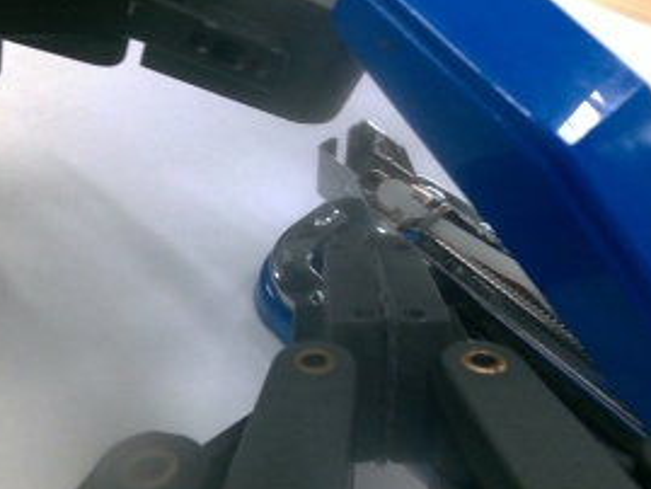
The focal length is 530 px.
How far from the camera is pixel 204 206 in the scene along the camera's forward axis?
0.156 m

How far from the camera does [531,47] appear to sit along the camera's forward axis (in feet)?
0.231

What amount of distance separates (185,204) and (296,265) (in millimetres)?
62

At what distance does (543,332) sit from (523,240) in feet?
0.061

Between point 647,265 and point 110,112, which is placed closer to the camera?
point 647,265

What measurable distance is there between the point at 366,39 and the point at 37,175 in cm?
13.0

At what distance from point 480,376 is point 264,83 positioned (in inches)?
2.46

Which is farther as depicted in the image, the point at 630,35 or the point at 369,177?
the point at 630,35

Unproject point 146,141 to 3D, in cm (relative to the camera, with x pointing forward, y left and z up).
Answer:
(17.5, 6.0, 3.5)

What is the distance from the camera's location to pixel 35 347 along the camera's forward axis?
0.416 feet

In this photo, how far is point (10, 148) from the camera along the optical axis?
17.3 cm

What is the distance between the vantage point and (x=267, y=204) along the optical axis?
0.515 ft

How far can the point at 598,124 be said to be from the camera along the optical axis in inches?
2.62

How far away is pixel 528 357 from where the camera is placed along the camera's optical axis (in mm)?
87

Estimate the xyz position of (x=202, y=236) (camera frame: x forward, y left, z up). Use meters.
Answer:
(0.149, 0.035, 0.002)

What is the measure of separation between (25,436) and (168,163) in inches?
3.50

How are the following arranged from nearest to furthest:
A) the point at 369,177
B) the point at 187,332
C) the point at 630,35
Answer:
the point at 369,177
the point at 187,332
the point at 630,35

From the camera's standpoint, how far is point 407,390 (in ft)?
0.233

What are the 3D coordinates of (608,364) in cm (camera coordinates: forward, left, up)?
(8.0, -4.3, -1.8)

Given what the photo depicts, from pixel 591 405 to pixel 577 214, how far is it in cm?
3.2

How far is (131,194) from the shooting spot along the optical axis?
0.160 metres

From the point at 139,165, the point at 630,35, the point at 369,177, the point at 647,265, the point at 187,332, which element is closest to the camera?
the point at 647,265

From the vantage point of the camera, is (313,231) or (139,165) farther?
(139,165)
